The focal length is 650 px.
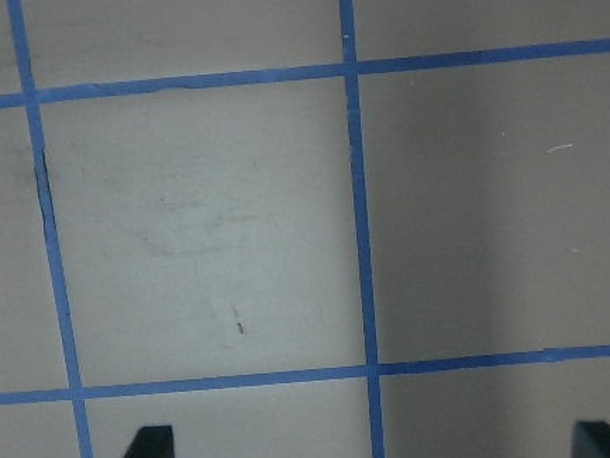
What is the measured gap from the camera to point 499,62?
0.47m

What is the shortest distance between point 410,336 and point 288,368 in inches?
4.00

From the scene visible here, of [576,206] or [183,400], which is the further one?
[183,400]

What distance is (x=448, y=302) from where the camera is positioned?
1.687 feet

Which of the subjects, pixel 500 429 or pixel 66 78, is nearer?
pixel 66 78

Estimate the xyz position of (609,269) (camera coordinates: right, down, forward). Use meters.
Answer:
(0.238, 0.032, 0.506)

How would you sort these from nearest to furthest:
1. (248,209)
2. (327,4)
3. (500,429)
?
1. (327,4)
2. (248,209)
3. (500,429)

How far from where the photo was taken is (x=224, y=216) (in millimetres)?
503

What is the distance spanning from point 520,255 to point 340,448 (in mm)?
215

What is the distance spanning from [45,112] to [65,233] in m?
0.09

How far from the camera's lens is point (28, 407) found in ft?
1.77

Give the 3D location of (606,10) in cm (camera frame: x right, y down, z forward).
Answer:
(22.0, -16.0, 46.5)

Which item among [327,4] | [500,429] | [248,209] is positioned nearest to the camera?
[327,4]

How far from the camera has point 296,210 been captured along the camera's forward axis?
1.645 ft

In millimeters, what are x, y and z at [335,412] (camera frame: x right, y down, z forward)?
(25, 149, 536)

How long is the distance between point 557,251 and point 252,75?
270 mm

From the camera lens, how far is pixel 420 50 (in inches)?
18.65

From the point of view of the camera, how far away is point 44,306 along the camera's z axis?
522 mm

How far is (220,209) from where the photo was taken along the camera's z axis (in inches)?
19.78

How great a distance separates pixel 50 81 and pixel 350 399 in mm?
339

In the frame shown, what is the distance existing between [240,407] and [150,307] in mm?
110

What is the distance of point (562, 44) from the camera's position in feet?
1.54

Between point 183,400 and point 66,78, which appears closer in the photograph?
point 66,78
